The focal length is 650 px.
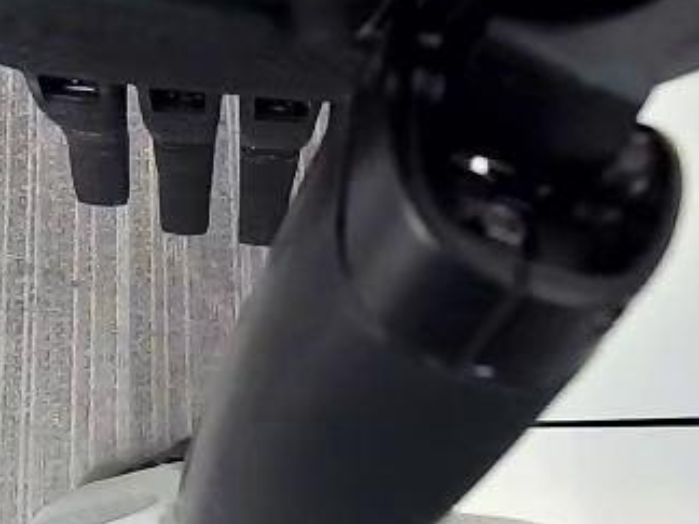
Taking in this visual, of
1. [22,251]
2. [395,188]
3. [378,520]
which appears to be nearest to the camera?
[395,188]

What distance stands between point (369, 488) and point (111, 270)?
629mm

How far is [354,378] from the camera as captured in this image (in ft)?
0.214

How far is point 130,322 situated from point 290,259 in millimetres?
625

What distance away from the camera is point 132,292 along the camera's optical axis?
654mm

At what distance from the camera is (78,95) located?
4.02 inches

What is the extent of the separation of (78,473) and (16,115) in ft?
1.220

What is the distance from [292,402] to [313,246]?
0.018 m

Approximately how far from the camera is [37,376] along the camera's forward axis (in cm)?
62.1

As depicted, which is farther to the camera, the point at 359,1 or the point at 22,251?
the point at 22,251

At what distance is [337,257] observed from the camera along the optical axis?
0.061 metres

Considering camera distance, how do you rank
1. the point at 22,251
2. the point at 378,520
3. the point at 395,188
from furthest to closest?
the point at 22,251
the point at 378,520
the point at 395,188

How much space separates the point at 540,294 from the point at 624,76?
0.82 inches

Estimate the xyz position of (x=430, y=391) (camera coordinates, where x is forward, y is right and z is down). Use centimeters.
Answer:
(6.4, 0.7, 1.2)

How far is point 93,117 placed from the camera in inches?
4.37

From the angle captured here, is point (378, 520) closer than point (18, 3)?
No

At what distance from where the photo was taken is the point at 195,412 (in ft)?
2.131

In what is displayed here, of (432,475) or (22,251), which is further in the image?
(22,251)

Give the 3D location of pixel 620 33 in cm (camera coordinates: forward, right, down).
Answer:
(5.7, 2.2, -1.9)

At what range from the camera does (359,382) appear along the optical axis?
0.065 metres

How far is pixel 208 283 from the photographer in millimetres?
674

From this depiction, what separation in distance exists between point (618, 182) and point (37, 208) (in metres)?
0.682

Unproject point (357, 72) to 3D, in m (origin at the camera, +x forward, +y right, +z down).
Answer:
(0.064, 0.001, -0.019)
